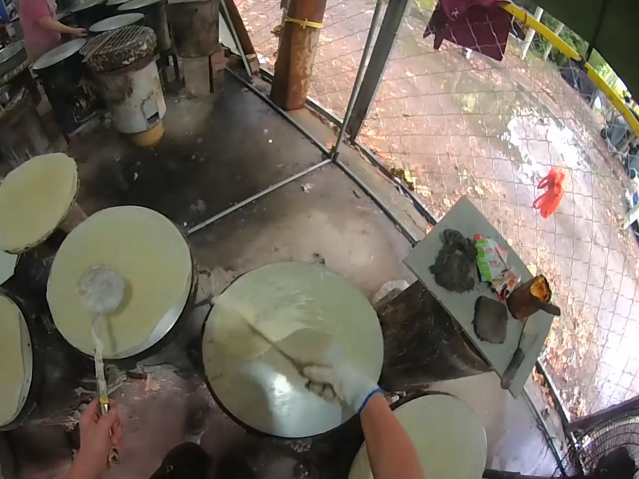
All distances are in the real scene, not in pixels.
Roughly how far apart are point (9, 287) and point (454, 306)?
63.26 inches

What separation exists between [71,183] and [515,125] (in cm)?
523.0

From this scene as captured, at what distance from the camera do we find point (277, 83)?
2.224m

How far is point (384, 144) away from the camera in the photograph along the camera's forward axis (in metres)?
2.397

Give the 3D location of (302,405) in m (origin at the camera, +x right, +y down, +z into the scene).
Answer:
(-0.022, 0.344, 0.562)

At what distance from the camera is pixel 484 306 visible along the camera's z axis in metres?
0.650

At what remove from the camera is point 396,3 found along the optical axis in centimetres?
138.6

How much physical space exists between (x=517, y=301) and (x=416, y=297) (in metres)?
0.306

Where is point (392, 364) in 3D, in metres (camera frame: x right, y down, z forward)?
(0.277, 0.441, 1.006)

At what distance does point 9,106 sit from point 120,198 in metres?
1.105

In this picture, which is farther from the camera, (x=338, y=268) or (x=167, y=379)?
(x=338, y=268)

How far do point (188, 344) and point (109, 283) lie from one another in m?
0.394

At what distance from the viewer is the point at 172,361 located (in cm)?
75.9

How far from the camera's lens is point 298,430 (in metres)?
0.531

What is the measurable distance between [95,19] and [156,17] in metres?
0.605

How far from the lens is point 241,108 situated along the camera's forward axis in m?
2.143

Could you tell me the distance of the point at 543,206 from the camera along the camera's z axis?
4.484 ft

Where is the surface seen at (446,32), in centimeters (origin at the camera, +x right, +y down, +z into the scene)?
(78.7, -114.8, 131.7)

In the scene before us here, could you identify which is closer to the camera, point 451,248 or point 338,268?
point 451,248

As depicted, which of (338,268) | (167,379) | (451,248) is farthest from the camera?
(338,268)

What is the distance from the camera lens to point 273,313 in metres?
0.630

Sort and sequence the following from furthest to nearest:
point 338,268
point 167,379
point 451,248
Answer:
point 338,268, point 167,379, point 451,248
